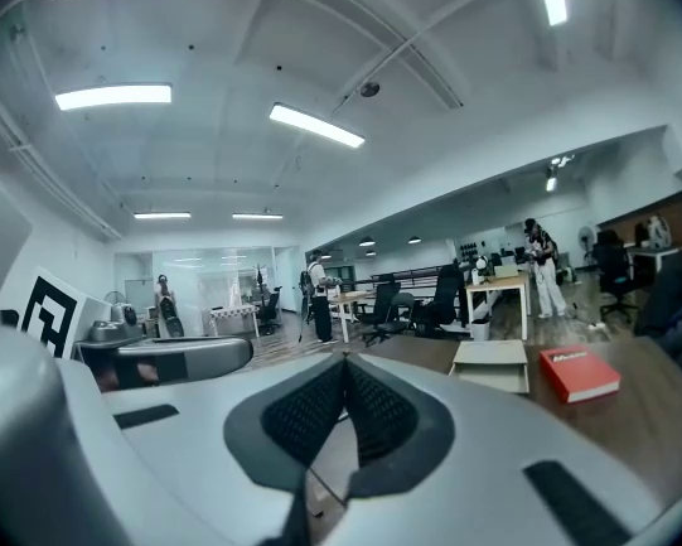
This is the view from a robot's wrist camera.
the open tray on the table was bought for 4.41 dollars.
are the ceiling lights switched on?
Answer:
yes, they're lit
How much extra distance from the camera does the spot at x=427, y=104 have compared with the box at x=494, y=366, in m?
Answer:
about 1.56 meters
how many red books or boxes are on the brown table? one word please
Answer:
one
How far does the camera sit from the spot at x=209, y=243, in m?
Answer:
about 4.29 meters
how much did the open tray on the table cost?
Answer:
it cost 4.41 dollars.
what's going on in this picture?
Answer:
a gripper with dark pads is held near a brown table in a big white office-like room, with people standing around among desks and chairs.
